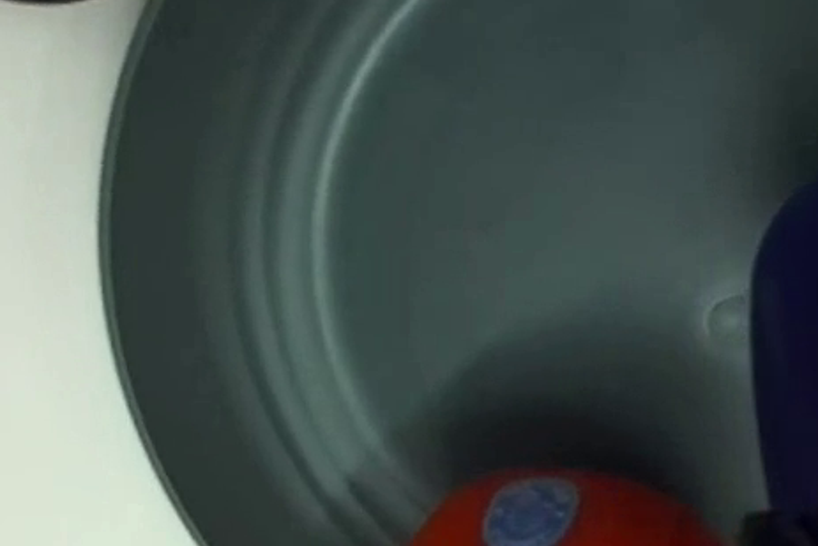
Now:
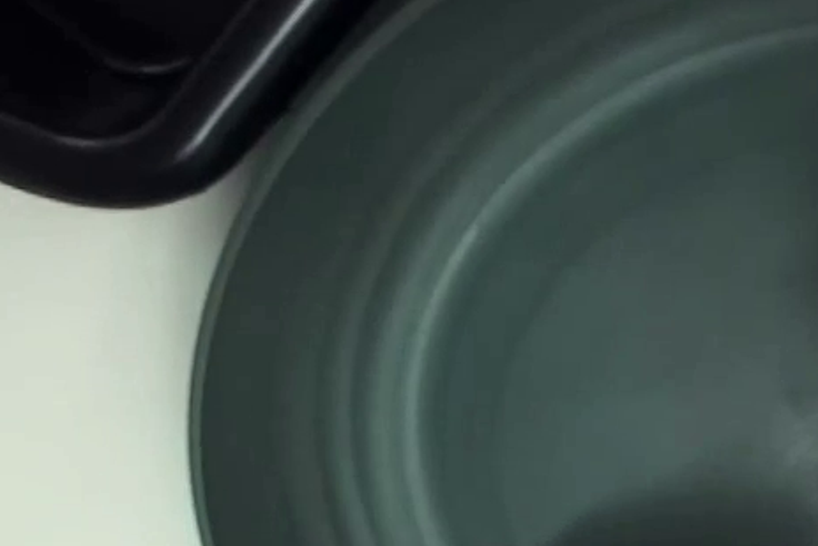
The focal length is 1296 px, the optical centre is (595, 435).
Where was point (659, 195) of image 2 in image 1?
[557, 24]
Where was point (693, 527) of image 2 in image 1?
[588, 365]
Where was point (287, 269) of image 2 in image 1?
[194, 71]
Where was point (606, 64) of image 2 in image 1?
out of view
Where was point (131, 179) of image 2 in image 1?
out of view
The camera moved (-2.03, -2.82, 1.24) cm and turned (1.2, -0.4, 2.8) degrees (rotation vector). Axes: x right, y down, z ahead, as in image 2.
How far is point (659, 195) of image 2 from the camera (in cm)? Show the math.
Same point in image 1: (557, 24)
Lens distortion: small
Without the rotation = (557, 24) rotated by (-1.2, 0.4, -2.8) degrees = (547, 56)
Disparity in y = 56 - 195 = -139 px
Pixels from centre = 56 - 435 = -379 px
Depth = (focal length · move down - pixels from centre · move ahead) / disparity = (1296 · (-2.82) - (-379) · 1.24) / (-139) = (-3654.72 - (-469.96)) / (-139) = -3184.76 / (-139) = 22.9 cm
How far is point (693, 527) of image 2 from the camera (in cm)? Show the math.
Same point in image 1: (588, 365)
Lens distortion: small
Without the rotation = (588, 365) rotated by (-1.2, 0.4, -2.8) degrees = (594, 392)
Disparity in y = 392 - 527 = -135 px
Pixels from centre = 392 - 435 = -43 px
Depth = (focal length · move down - pixels from centre · move ahead) / disparity = (1296 · (-2.82) - (-43) · 1.24) / (-135) = (-3654.72 - (-53.32)) / (-135) = -3601.4 / (-135) = 26.7 cm
